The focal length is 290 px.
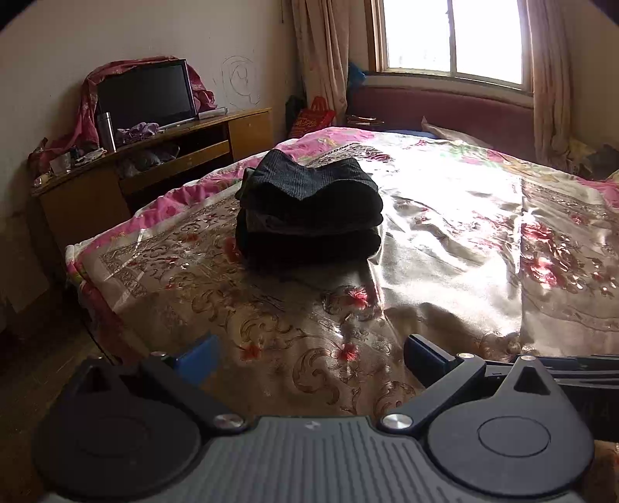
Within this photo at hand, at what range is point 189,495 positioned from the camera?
36 millimetres

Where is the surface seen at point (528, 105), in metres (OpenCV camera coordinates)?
(1.712, -1.292, 1.519)

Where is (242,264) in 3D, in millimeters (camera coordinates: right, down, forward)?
(-113, -6, 458)

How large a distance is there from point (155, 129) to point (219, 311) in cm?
129.2

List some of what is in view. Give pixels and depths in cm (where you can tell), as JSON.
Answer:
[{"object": "red bag", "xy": [313, 116], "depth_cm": 224.3}, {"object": "window", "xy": [453, 39]}, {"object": "dark grey pants", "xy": [310, 209], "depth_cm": 39.7}, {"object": "maroon headboard", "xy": [445, 112], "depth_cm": 187.1}, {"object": "wooden TV stand", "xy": [163, 163], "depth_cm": 109.6}, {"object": "floral bedspread", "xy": [445, 240], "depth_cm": 45.6}]

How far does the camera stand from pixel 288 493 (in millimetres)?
40

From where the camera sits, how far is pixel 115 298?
0.39 meters

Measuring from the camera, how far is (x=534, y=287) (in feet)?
1.15

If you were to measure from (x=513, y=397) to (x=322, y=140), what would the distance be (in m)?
1.25

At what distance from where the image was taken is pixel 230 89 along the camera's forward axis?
182.3 cm

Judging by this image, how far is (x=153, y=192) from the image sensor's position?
1118 mm

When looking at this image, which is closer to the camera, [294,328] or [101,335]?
[294,328]

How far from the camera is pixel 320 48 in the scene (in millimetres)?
1957

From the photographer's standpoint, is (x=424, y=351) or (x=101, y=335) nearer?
(x=424, y=351)

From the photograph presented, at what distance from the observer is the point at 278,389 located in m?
0.27

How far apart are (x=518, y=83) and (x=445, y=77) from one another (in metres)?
0.68

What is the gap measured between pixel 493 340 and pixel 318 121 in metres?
2.33
